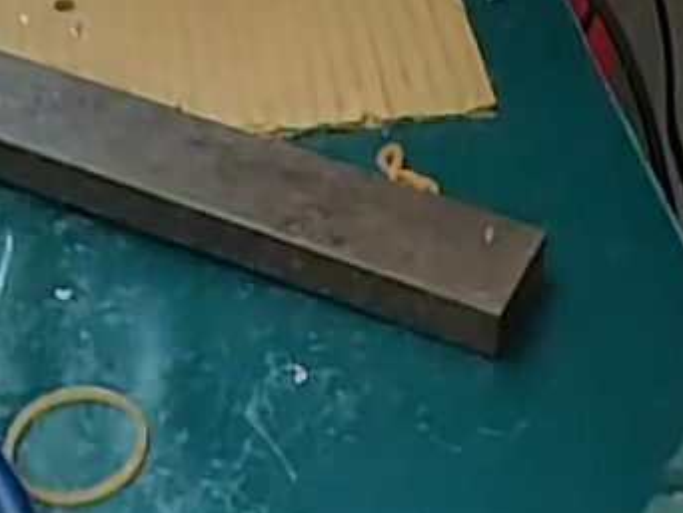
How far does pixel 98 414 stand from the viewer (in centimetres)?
28.5

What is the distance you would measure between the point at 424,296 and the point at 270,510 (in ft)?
0.195

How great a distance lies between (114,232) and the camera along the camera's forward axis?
0.327 metres

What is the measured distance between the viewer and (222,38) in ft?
1.222

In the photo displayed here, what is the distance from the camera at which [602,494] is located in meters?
0.268

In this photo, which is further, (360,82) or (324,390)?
(360,82)

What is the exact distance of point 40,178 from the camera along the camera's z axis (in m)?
0.330

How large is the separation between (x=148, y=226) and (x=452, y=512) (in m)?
0.107

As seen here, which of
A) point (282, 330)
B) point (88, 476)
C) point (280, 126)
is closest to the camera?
point (88, 476)

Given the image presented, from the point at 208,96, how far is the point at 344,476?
12.6 cm

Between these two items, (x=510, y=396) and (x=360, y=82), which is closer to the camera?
(x=510, y=396)

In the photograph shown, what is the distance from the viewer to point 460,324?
0.291 m

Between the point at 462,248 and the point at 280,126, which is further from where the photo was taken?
the point at 280,126

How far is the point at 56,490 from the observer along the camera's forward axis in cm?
27.2

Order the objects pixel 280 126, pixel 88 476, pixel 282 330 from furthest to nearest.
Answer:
pixel 280 126, pixel 282 330, pixel 88 476

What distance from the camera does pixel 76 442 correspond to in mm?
280

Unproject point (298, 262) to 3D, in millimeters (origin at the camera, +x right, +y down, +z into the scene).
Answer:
(-10, 1, 304)

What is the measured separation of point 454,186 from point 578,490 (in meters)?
0.095

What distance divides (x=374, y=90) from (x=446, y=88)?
1.9 centimetres

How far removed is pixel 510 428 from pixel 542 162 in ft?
0.292

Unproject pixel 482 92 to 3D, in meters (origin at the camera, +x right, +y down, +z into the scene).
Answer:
(0.038, -0.044, 0.359)

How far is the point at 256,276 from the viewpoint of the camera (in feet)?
1.028

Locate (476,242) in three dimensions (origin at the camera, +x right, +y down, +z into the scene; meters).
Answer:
(0.031, -0.003, 0.299)
